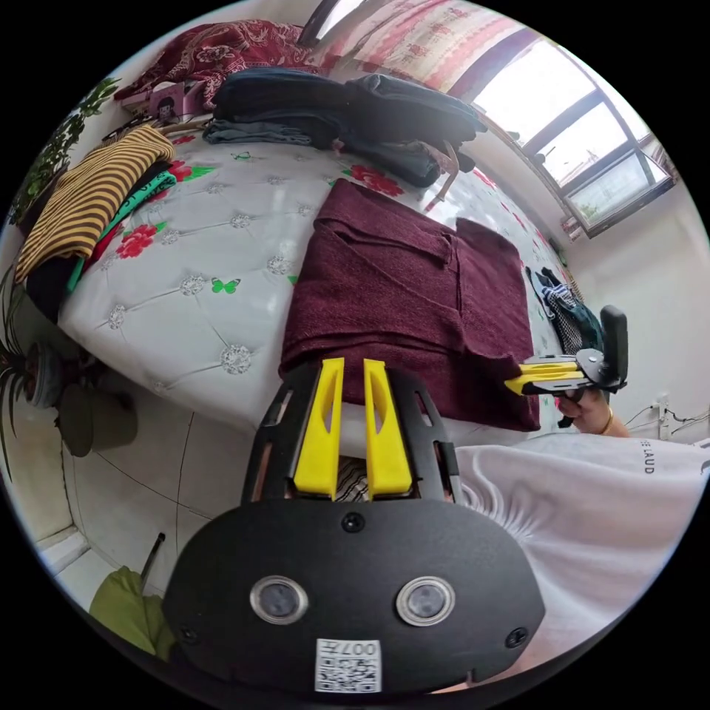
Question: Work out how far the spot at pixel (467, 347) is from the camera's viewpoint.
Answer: The estimated depth of the spot at pixel (467, 347) from the camera is 31.7 centimeters.

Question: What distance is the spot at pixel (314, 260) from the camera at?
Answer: Relative to the camera, the spot at pixel (314, 260) sits at a depth of 25.6 centimeters.

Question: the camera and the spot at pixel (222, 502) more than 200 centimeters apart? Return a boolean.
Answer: false

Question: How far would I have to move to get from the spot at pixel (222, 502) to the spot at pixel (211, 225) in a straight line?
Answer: Measured in 3D, the distance from the spot at pixel (222, 502) to the spot at pixel (211, 225) is 108.6 centimeters.

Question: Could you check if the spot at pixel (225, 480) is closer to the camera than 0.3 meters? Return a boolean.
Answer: false

